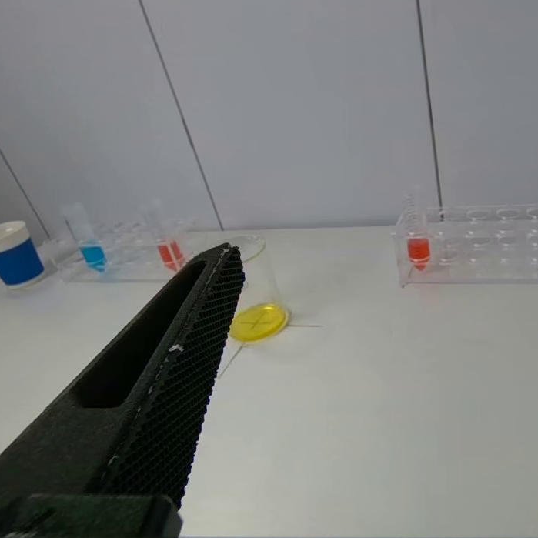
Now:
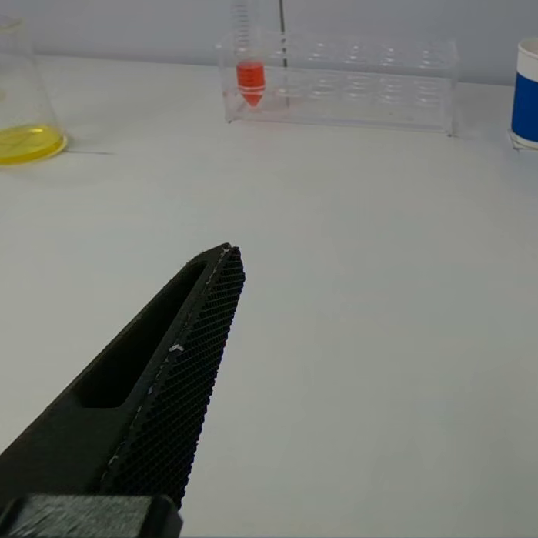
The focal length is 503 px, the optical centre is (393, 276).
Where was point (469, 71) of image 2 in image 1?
out of view
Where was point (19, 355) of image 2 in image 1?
[282, 513]
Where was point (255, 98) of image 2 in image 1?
[422, 266]
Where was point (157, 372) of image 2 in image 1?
on the gripper
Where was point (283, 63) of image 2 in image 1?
[441, 217]
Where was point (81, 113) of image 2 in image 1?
[295, 286]
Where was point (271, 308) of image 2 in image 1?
[452, 478]
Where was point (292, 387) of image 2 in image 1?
out of view
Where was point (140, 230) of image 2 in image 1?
[348, 401]
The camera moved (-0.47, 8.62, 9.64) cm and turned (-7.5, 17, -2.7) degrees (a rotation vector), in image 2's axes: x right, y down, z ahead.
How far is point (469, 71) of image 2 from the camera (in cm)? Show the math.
Same point in image 1: out of view, so can't triangulate
Depth ~ 66.5 cm
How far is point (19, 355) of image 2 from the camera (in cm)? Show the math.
Same point in image 1: (282, 513)
Lens distortion: small
With the camera's turn undone = (282, 513) rotated by (7.5, -17, 2.7) degrees = (109, 450)
Parallax in y = 450 - 355 = 95 px
Pixels from centre = 450 - 276 = 174 px
Depth = (focal length * move down - pixels from centre * move ahead) / parallax = (503 * 8.62 - 174 * 9.64) / 95 = (4335.86 - 1677.36) / 95 = 2658.5 / 95 = 28.0 cm
